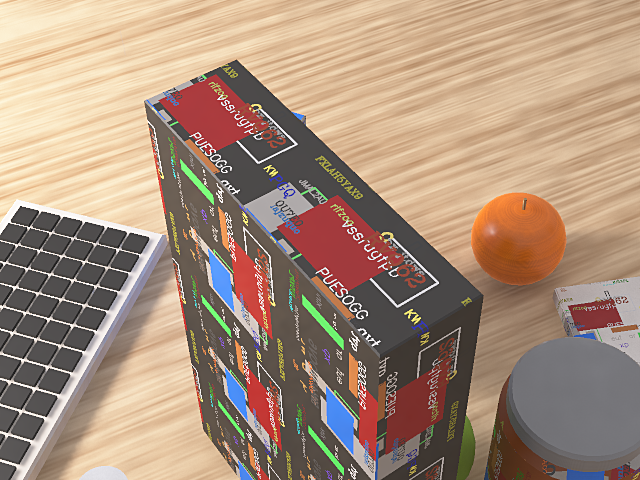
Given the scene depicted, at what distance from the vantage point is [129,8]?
3.475 ft

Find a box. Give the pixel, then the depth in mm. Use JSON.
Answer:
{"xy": [306, 297], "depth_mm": 455}

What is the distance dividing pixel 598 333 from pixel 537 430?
0.210 metres

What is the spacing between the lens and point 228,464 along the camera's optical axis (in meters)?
0.721

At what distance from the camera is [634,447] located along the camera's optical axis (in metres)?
0.576

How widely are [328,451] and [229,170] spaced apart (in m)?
0.145

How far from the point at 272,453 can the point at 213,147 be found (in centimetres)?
20.2

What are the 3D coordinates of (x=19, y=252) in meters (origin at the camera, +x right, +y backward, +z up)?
(-0.228, -0.827, -0.009)

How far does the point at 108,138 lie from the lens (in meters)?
0.935

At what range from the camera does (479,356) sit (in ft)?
2.545

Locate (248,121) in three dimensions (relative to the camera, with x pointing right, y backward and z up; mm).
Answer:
(-33, -508, 55)

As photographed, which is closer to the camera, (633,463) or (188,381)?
(633,463)

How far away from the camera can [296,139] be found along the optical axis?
499 mm

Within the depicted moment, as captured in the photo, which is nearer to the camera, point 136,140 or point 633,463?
point 633,463

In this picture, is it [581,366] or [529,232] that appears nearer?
[581,366]

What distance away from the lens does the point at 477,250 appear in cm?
79.7

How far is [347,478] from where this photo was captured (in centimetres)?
51.9

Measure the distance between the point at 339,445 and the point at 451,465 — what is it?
2.43 inches
